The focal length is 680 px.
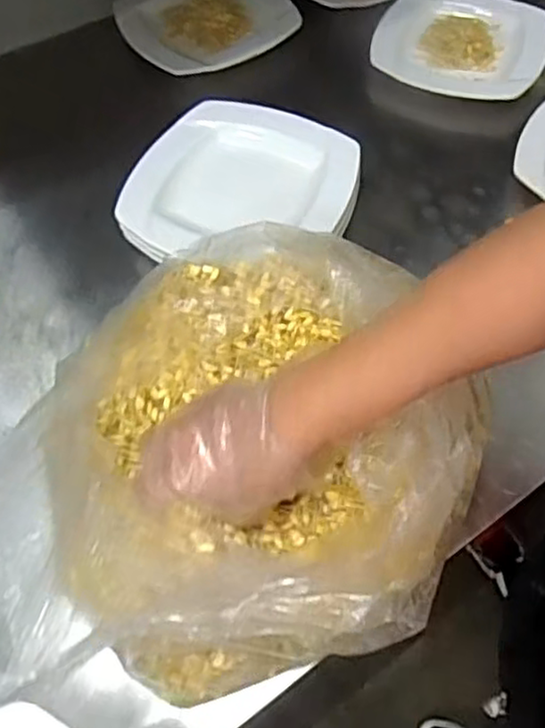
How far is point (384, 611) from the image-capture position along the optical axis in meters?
0.380

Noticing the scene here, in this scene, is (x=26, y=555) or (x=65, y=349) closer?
(x=26, y=555)

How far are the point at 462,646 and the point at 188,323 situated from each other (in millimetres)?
857

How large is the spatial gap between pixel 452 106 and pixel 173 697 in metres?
0.603

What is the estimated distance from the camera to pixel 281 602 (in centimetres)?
38.1

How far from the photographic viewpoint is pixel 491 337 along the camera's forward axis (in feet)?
1.165

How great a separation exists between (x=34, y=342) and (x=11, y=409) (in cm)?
6.3

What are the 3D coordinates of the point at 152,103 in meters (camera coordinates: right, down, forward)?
(-0.139, -0.311, 0.796)

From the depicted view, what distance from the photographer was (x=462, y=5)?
2.458ft

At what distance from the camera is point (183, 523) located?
45.3cm

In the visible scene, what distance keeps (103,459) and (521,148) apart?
51.9 cm

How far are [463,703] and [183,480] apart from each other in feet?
2.885

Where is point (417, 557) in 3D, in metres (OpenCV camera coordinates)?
(0.085, 0.109, 0.400)

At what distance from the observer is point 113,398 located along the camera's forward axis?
1.663 feet

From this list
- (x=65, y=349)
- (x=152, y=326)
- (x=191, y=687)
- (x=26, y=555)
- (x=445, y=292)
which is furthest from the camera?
(x=65, y=349)

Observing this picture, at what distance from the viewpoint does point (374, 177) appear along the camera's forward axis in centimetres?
67.5

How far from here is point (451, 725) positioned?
108.1 cm

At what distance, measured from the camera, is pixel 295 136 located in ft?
2.164

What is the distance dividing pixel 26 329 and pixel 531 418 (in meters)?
0.444

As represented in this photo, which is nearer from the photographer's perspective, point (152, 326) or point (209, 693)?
point (209, 693)

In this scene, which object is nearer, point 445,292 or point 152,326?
point 445,292

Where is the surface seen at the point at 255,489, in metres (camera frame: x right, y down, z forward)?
(-0.008, 0.072, 0.422)

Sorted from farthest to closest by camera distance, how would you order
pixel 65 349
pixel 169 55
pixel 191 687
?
1. pixel 169 55
2. pixel 65 349
3. pixel 191 687
